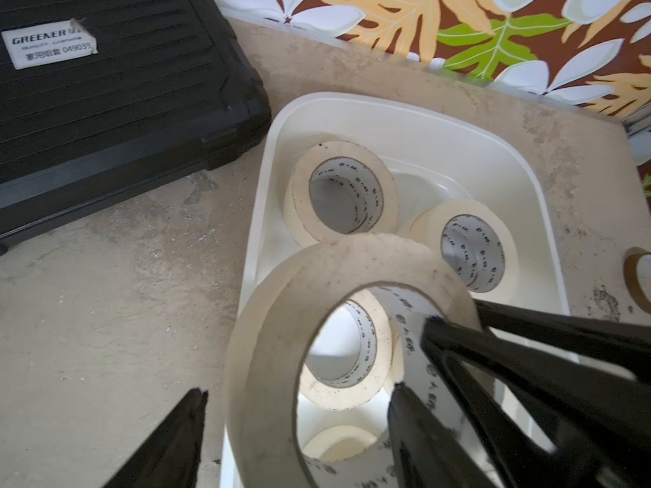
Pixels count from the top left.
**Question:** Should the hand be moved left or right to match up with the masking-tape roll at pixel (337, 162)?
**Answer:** In this image, the masking-tape roll at pixel (337, 162) sits on the gripper's right.

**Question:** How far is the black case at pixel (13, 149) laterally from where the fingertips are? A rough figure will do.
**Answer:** To be in line with the black case, the fingertips should slide 23 cm left.

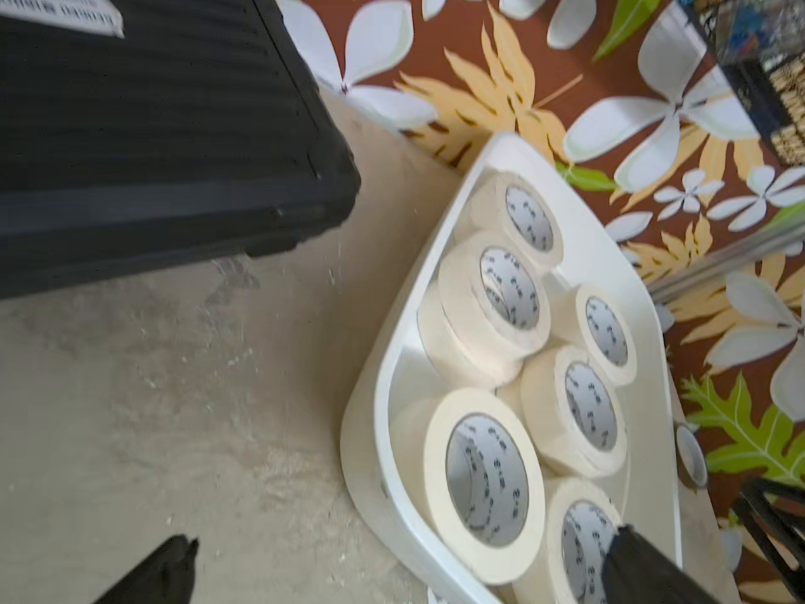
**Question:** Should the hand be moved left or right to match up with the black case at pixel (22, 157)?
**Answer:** In this image, the black case at pixel (22, 157) sits on the gripper's left.

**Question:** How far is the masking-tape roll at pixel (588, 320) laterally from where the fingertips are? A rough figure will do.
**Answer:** To be in line with the masking-tape roll at pixel (588, 320), the fingertips should slide 20 cm right.

